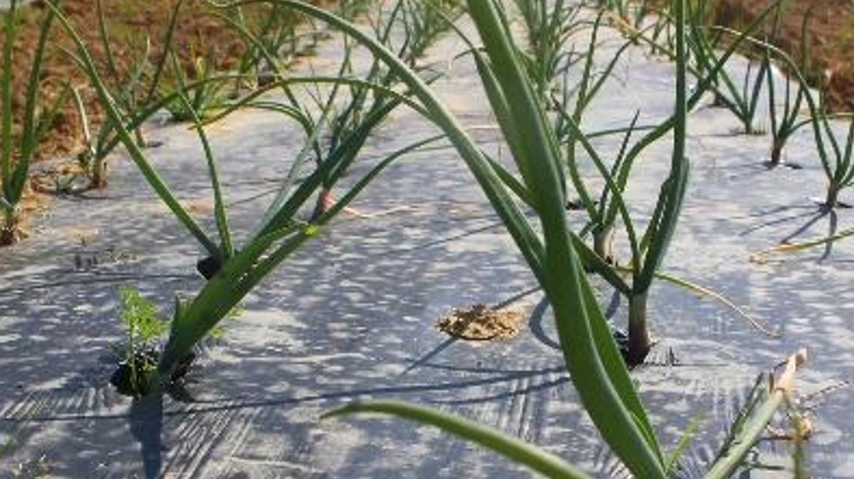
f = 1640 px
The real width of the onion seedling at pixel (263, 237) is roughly 221 millimetres.
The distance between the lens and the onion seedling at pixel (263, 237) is 1029 millimetres.
